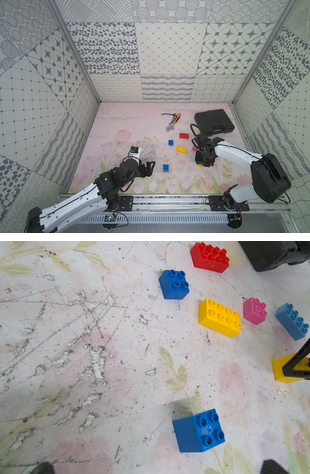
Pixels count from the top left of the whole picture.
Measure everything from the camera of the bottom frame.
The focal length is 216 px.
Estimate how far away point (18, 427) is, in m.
0.173
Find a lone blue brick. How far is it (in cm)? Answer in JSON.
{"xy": [198, 430], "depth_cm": 20.5}
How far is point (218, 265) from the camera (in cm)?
36.5
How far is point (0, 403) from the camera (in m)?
0.173
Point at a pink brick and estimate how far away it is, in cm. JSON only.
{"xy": [255, 310], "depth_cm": 35.8}
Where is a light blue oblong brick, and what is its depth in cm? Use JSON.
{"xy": [291, 321], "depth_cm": 41.0}
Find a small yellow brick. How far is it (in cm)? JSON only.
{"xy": [278, 365], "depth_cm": 35.6}
